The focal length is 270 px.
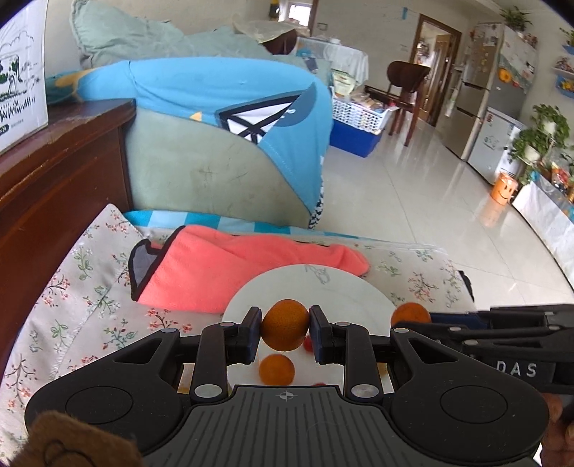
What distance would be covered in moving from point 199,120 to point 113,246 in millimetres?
209

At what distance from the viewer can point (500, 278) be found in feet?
3.254

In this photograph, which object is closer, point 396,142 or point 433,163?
point 433,163

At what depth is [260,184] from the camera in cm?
38.9

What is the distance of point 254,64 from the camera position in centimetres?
29.0

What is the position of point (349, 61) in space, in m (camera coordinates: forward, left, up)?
(1.837, -0.531, 1.599)

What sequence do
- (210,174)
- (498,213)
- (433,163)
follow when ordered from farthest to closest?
(433,163), (498,213), (210,174)

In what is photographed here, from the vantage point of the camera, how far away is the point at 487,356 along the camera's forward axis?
88mm

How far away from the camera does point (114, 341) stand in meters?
0.221

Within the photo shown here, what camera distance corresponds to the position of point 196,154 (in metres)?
0.364

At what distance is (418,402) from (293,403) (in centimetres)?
3.0

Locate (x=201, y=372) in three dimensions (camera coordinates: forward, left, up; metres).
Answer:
(0.068, 0.025, -0.035)

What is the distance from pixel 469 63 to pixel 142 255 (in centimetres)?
376.0

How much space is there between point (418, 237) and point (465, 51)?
3349mm

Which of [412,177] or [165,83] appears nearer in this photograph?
[165,83]

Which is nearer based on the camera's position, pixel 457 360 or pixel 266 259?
pixel 457 360

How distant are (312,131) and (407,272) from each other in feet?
0.816

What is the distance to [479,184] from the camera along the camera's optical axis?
6.510ft

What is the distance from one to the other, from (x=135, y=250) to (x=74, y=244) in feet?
0.289

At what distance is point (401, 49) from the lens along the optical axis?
3.138 m

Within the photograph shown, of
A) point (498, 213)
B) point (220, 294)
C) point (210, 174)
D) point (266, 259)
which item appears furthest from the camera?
point (498, 213)

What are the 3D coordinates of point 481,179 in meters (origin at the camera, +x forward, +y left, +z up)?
(2.127, -1.956, 0.701)

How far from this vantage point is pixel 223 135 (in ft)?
1.124
